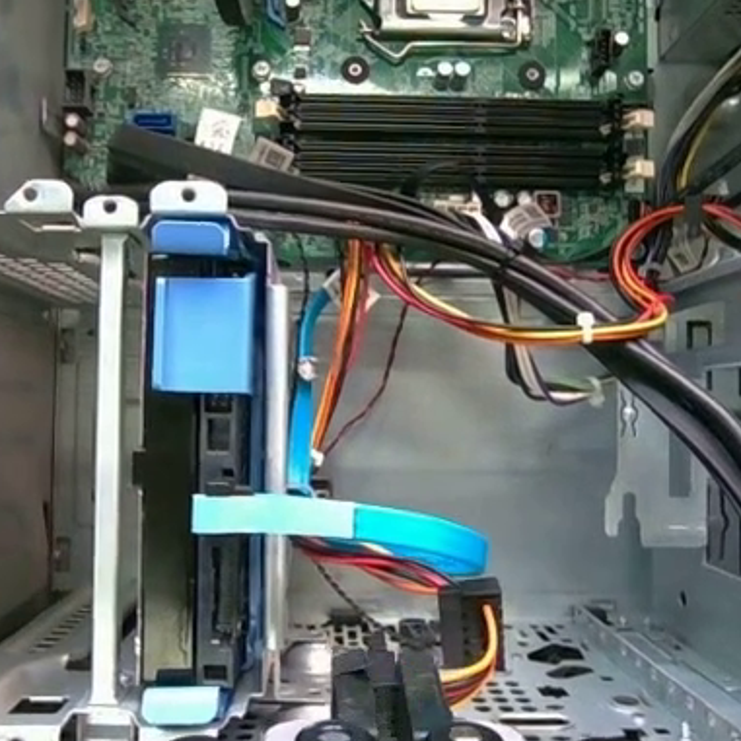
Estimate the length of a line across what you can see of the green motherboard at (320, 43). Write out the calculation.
Actual size ≈ 24.4 cm
Opposite edges: (69, 43), (646, 43)
Size in pixels = 646 - 69 = 577 px
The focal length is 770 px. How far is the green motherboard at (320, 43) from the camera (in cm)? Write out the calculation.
Depth = focal length · actual size / size in pixels = 770 · 24.4 / 577 = 32.6 cm
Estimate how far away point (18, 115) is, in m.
0.28
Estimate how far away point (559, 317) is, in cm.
25.3
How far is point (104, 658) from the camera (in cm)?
17.4
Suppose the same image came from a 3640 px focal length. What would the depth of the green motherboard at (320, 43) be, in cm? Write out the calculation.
Depth = focal length · actual size / size in pixels = 3640 · 24.4 / 577 = 153.9 cm
